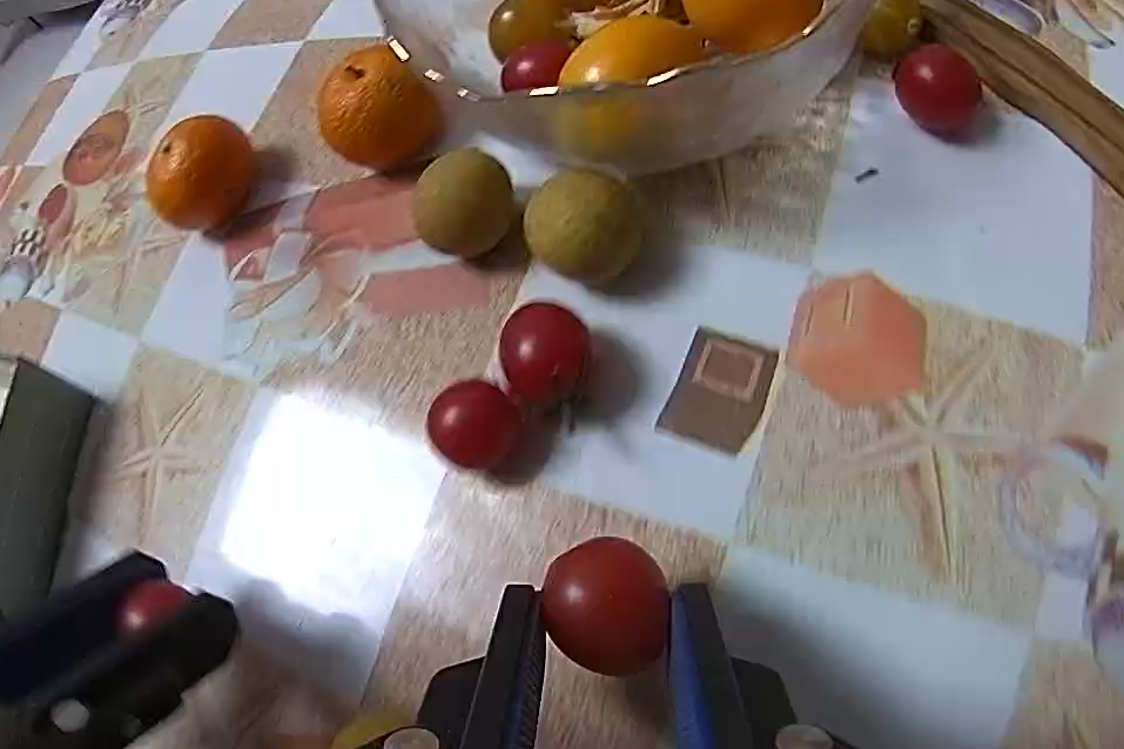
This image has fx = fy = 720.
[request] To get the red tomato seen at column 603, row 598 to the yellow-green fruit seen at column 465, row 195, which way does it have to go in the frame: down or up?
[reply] up
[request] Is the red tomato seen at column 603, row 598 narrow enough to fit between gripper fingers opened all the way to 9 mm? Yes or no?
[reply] no
